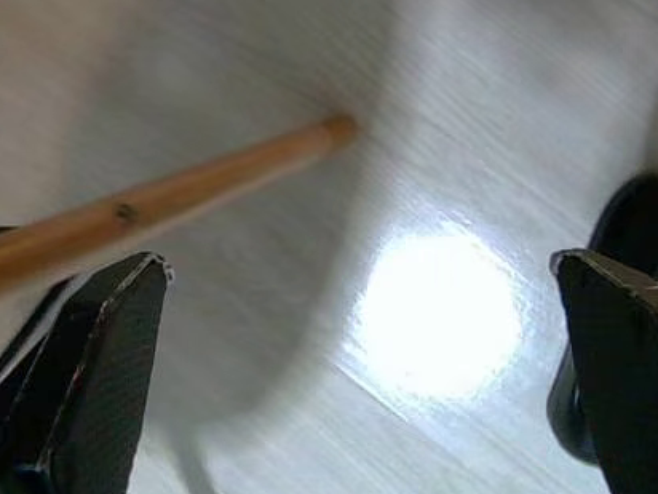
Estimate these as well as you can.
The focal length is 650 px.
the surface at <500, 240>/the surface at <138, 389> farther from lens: surface at <500, 240>
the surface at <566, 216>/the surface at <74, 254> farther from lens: surface at <566, 216>
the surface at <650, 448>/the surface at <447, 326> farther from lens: surface at <447, 326>
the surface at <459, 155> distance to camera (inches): 19.0
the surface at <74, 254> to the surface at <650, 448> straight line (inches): 9.0
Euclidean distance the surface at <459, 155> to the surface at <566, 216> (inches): 3.5
